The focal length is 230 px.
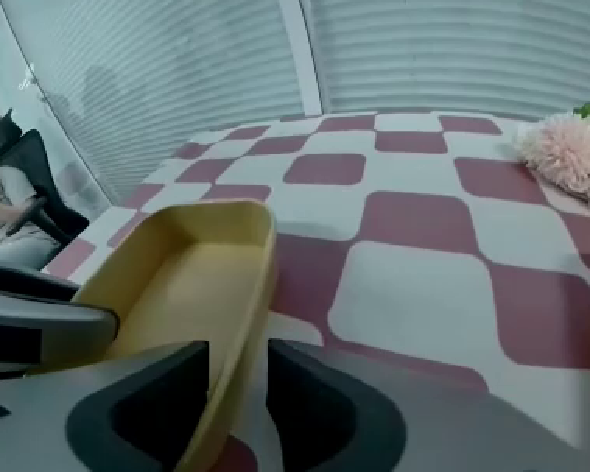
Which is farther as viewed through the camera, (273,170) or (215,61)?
(215,61)

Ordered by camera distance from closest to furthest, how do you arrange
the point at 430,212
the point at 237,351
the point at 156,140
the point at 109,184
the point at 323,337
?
1. the point at 237,351
2. the point at 323,337
3. the point at 430,212
4. the point at 156,140
5. the point at 109,184

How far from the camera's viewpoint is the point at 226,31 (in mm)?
335

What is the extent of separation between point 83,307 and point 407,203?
0.764 ft

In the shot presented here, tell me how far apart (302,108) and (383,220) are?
1.060 feet

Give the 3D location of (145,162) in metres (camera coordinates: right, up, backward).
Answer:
(-0.502, 0.252, -0.672)

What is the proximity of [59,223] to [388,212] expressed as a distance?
4.544 ft

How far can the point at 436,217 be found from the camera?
171 millimetres

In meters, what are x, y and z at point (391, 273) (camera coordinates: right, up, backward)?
(0.060, -0.023, -0.145)

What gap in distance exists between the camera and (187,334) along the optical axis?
0.428ft

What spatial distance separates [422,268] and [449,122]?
0.862 ft

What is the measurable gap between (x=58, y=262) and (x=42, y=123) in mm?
1191

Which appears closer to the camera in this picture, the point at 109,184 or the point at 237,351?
the point at 237,351

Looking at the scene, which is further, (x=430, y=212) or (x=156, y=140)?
(x=156, y=140)

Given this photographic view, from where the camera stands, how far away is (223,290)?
0.146 meters

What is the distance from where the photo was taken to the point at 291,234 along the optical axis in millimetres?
185

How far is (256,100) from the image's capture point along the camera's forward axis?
42.6 cm

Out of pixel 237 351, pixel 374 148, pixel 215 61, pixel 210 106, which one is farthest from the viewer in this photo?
pixel 210 106

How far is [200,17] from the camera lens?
320mm

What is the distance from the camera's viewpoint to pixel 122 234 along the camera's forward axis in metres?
0.230

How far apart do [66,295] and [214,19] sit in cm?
49.5

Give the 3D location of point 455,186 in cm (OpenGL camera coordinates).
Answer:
(14.2, 4.1, -19.2)

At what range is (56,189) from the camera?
775 mm
